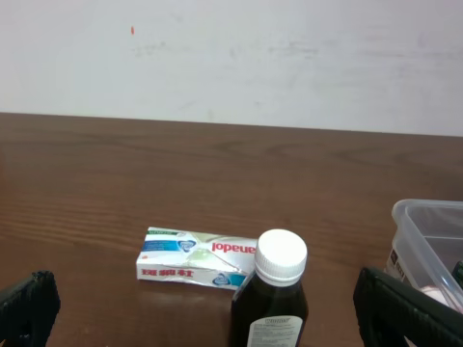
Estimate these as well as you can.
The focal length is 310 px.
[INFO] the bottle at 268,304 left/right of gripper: right
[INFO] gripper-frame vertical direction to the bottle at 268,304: down
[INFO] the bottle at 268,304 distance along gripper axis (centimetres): 7
